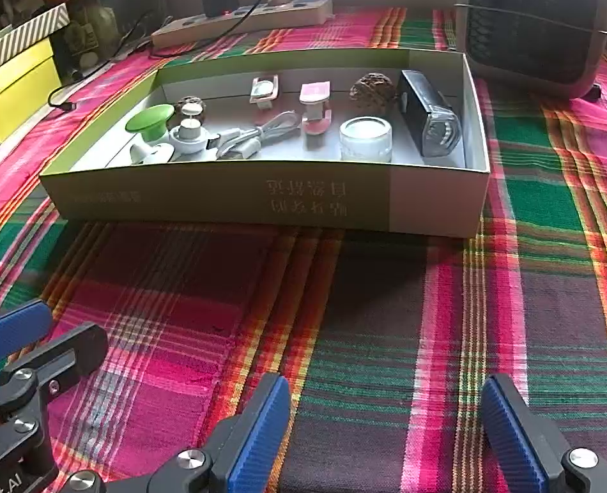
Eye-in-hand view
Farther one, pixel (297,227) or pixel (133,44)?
Pixel (133,44)

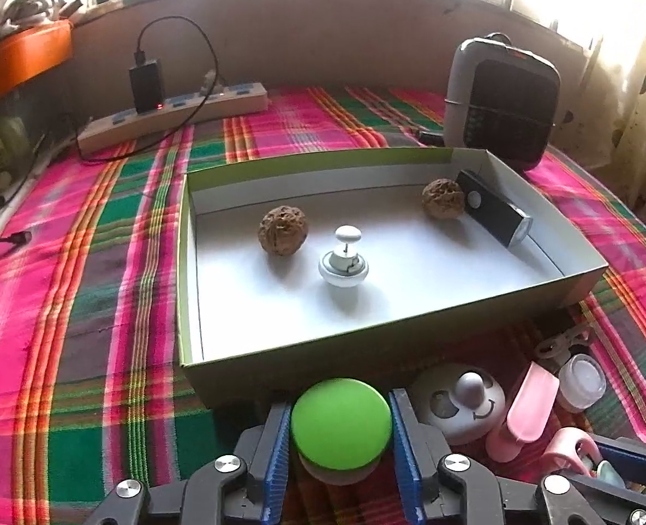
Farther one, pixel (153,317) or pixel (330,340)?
Pixel (153,317)

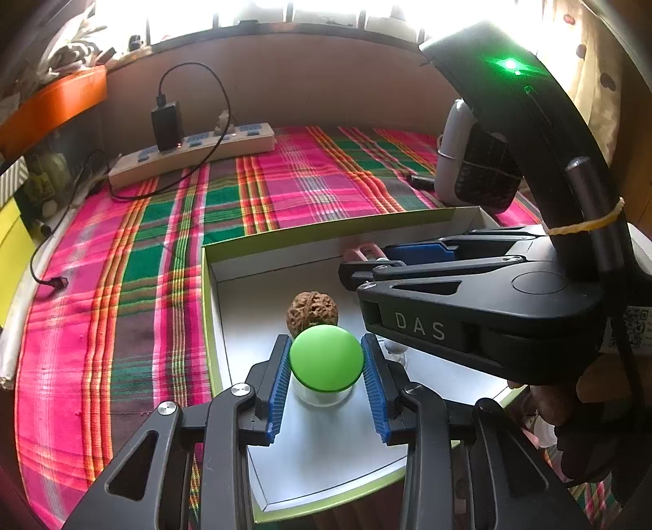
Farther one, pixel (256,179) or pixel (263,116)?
Pixel (263,116)

